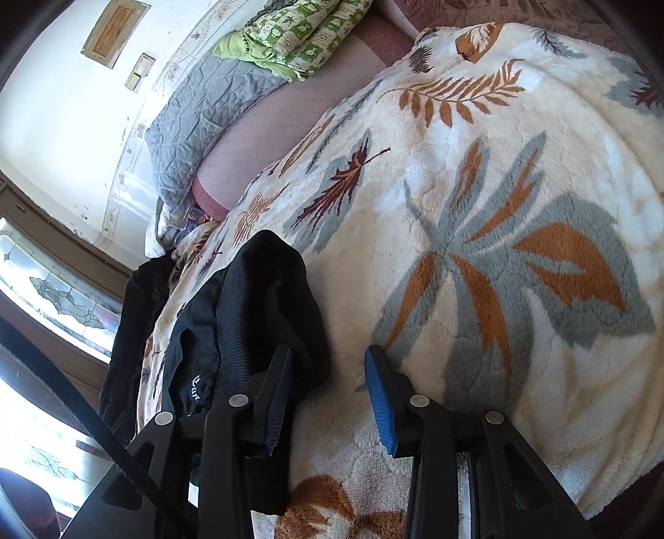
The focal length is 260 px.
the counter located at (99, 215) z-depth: Not in this picture.
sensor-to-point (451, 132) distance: 15 centimetres.
